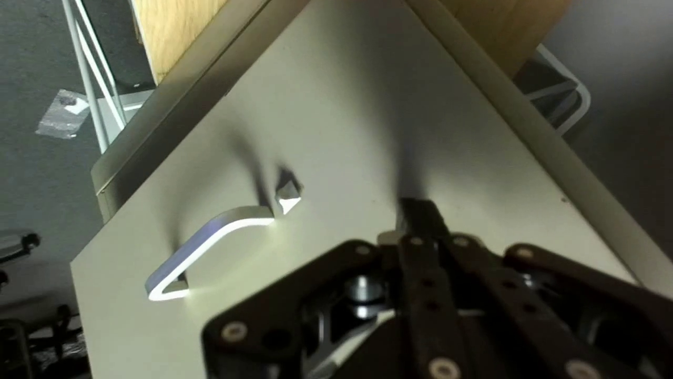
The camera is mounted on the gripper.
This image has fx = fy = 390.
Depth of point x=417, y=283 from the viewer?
Close to 9.7 cm.
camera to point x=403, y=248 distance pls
It's about 12.3 cm away.
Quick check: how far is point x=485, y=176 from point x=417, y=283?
The distance is about 9.8 cm.
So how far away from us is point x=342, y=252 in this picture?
About 11.9 cm.
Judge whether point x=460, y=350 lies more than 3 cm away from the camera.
Yes
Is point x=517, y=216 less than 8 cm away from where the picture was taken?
No
